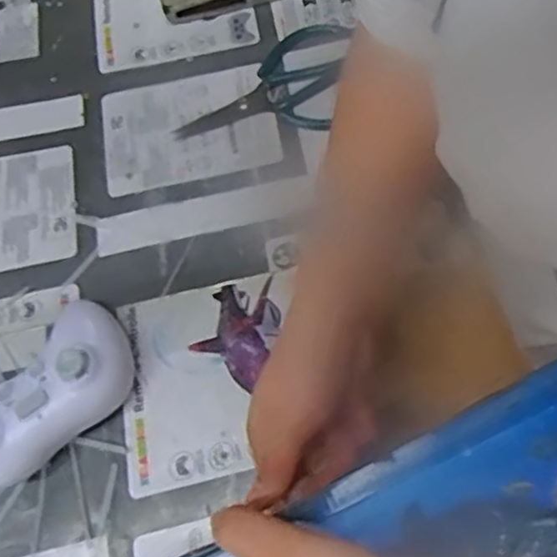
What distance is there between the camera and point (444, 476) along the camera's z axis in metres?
0.389

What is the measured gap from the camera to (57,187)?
19.64 inches

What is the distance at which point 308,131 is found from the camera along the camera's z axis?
18.83 inches

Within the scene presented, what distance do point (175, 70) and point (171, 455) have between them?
286 millimetres

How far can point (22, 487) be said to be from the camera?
0.440 meters

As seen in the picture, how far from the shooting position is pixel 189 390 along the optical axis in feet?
1.442

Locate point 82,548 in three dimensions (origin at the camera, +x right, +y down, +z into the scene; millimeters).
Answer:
(-109, 150, 428)

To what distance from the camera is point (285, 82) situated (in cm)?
49.0

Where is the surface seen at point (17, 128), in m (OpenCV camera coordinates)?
(-0.196, -0.119, 0.514)

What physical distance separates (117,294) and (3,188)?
0.127m

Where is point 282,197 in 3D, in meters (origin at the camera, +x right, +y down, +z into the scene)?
(0.005, -0.062, 0.472)

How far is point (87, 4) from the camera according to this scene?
1.777ft

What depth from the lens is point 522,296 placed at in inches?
13.55

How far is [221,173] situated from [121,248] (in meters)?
0.087

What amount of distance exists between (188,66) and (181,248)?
15.5 cm

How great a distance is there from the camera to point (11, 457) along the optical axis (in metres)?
0.415
